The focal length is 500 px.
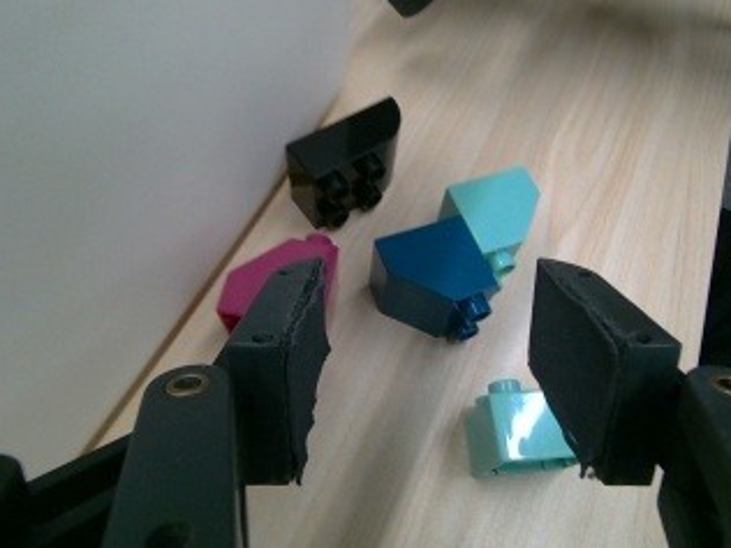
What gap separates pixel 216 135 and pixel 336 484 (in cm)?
11.0

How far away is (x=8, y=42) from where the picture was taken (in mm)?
74

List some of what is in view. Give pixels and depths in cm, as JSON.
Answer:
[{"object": "turquoise brick", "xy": [493, 206], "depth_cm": 17.2}, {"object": "dark blue brick", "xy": [431, 276], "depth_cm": 15.8}]

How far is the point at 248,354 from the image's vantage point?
77 mm

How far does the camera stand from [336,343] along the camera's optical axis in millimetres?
179

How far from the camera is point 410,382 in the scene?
0.173 m

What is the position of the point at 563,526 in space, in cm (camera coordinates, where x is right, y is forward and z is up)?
(6.2, 15.3, -7.9)

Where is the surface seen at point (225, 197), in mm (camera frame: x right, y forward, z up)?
(-44, 162, 24)

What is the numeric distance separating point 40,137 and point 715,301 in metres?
0.301

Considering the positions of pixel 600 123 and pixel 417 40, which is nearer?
pixel 600 123

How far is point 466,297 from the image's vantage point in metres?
0.156

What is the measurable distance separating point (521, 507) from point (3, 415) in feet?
0.464

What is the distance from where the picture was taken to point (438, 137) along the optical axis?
0.228 m

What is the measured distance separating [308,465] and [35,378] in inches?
3.15

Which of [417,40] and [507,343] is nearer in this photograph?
[507,343]

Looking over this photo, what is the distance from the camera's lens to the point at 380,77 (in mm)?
245

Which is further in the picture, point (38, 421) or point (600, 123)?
point (600, 123)

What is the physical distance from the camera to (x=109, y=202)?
0.366 feet
